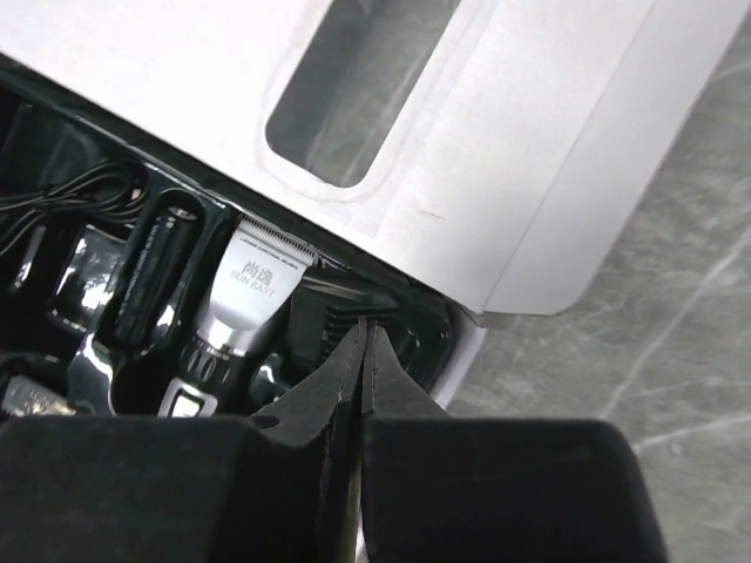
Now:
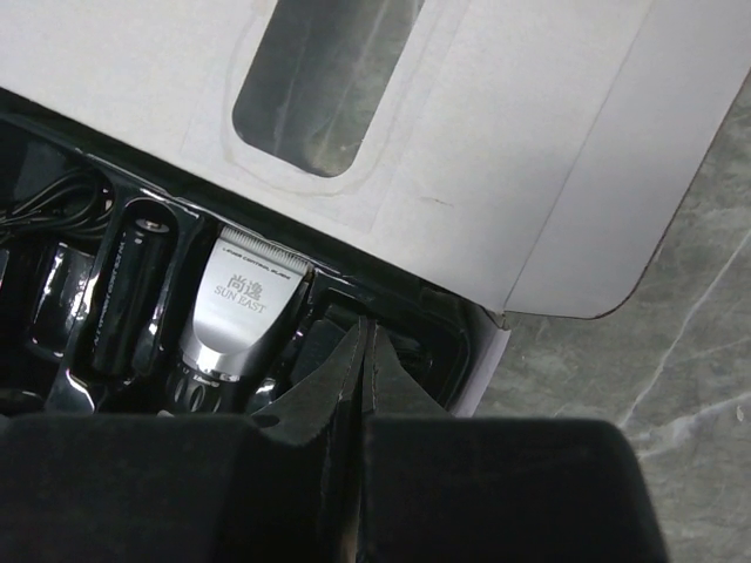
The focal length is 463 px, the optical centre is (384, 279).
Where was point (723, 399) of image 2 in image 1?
[663, 433]
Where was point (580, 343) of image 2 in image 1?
[548, 371]
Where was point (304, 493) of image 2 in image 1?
on the gripper
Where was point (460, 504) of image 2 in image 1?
on the gripper
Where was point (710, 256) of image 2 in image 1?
[665, 309]
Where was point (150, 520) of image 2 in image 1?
on the gripper
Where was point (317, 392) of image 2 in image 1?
on the gripper
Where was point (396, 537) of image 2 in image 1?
on the gripper
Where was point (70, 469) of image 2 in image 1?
on the gripper
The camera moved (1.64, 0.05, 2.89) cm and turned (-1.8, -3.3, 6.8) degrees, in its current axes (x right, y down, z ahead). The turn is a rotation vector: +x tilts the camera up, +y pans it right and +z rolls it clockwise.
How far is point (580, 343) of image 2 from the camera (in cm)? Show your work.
Match in image 1: (548, 371)
Lens distortion: small
Without the rotation = (548, 371) rotated by (1.8, 3.3, -6.8) degrees = (587, 336)
Shift in x = 587 - 580 = 7 px, too small to triangulate
Estimated depth: about 22.9 cm
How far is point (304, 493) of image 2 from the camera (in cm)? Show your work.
Match in image 1: it moves with the camera, so can't triangulate
Estimated depth: about 5.3 cm
